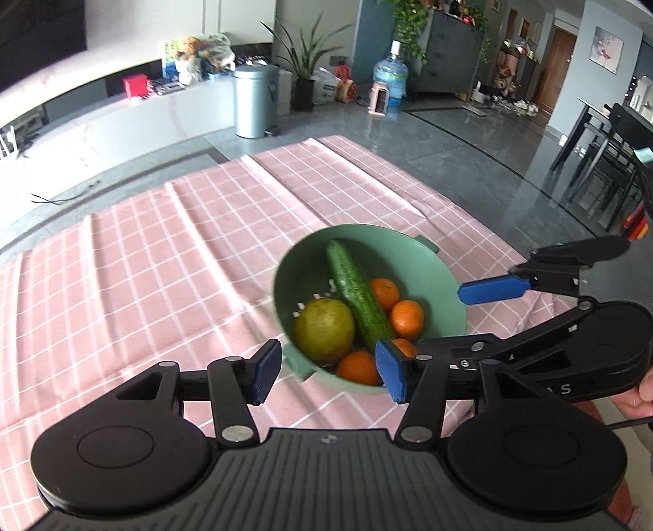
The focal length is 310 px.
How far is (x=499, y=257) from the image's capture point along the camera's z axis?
469 mm

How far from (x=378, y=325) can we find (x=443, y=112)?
2784mm

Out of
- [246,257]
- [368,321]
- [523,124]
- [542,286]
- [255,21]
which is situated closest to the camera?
[542,286]

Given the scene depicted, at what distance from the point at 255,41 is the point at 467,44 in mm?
2207

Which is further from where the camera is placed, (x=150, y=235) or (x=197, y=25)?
(x=197, y=25)

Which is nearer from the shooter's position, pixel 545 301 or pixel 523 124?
pixel 545 301

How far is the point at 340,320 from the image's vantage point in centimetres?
28.8

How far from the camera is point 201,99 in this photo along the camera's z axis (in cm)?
138.1

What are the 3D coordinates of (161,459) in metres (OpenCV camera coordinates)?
(-0.033, 0.037, 0.045)

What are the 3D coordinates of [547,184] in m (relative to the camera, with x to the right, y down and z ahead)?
(1.632, -0.662, 1.777)

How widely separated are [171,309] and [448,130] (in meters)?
2.360

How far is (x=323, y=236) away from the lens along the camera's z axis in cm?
34.0

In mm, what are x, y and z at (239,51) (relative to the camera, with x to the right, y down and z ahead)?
(-568, -1412, 1508)

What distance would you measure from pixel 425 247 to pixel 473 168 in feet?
5.398

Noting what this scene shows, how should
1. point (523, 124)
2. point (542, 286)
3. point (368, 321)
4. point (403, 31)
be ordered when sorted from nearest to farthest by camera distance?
point (542, 286), point (368, 321), point (403, 31), point (523, 124)

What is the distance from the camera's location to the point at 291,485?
44mm

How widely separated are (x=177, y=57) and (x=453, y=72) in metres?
2.608

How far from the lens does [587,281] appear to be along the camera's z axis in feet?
0.409

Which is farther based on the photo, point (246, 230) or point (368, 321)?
point (246, 230)

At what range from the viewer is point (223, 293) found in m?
0.364

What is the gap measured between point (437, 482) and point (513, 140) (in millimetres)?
3130

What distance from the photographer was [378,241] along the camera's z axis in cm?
36.3

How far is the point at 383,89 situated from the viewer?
1.892 metres
